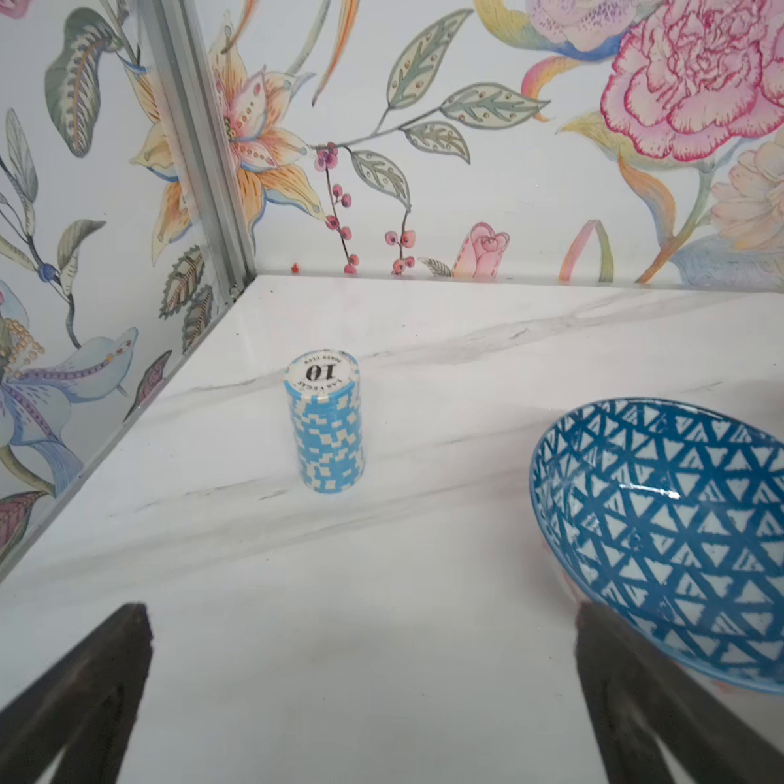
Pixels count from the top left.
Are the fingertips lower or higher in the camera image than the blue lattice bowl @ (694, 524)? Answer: Lower
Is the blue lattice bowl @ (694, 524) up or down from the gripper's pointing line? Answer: Down
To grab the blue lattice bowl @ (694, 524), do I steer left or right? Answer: Right
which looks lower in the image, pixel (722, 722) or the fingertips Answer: Pixel (722, 722)
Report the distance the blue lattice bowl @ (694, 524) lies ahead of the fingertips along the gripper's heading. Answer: 9.3 centimeters
